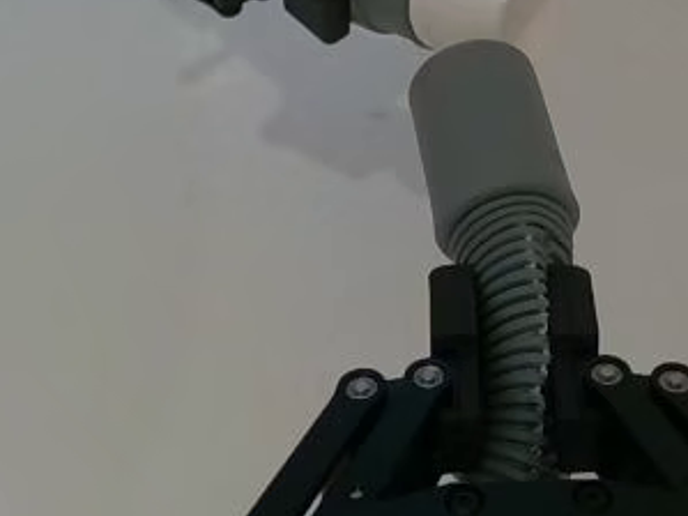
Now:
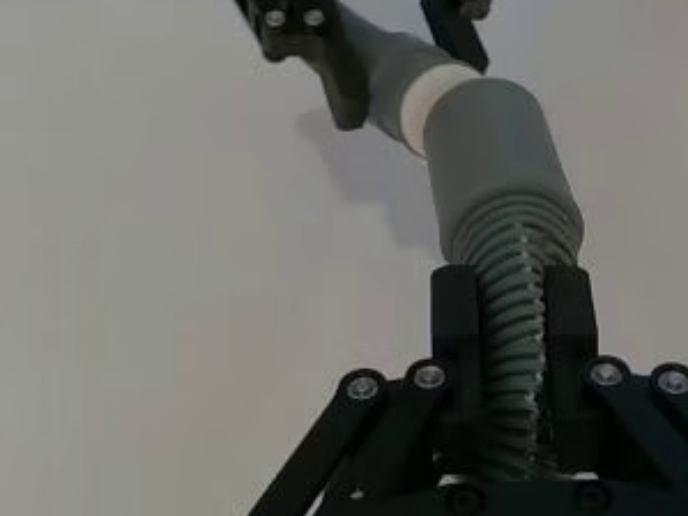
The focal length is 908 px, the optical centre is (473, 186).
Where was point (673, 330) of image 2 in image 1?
hidden
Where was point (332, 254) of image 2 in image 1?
[213, 257]
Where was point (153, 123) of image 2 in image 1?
[2, 183]
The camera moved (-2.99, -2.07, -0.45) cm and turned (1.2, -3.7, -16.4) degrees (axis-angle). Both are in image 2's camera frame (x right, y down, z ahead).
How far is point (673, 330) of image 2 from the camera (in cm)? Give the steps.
In image 1: hidden, so can't triangulate
Depth by eye ≈ 43.5 cm
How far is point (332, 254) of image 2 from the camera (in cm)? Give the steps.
In image 1: (213, 257)
Lens distortion: small
With the camera's turn undone = (213, 257) rotated by (-1.2, 3.7, 16.4) degrees = (262, 208)
Parallax in x = 262 − 332 = -70 px
Pixels from centre = 262 − 473 = -211 px
Depth = (focal length × move right − pixels from centre × move ahead) ÷ parallax = (908 × (-2.99) − (-211) × (-0.45)) ÷ (-70) = (-2714.92 − 94.95) ÷ (-70) = -2809.87 ÷ (-70) = 40.1 cm
